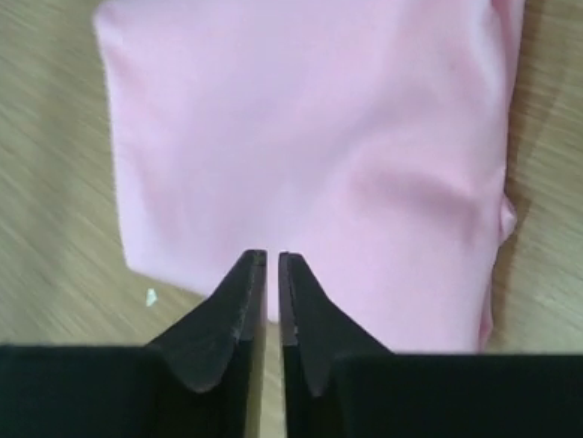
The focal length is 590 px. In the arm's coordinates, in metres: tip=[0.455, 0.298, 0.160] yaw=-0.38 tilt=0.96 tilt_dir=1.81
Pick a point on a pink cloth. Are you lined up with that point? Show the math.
Pink cloth: at (310, 87)
Spot straight below the gripper: (469, 202)
Gap right in the picture ~ -0.074 m
Gap up in the picture ~ 0.049 m
Picture right, in the arm's axes = (cos(yaw), sin(yaw)) = (cos(-0.38), sin(-0.38)) = (0.929, -0.371)
Picture up, in the arm's axes = (-sin(yaw), cos(yaw)) = (0.371, 0.929)
Move = gap right * picture right + gap up * picture up = -0.074 * (0.929, -0.371) + 0.049 * (0.371, 0.929) = (-0.051, 0.073) m
New position = tip + move = (0.455, 0.298) + (-0.051, 0.073) = (0.404, 0.371) m
Length of the move = sqrt((-0.051)**2 + 0.073**2) = 0.089 m
Lined up (within 0.02 m)? 0.089 >= 0.02, so no
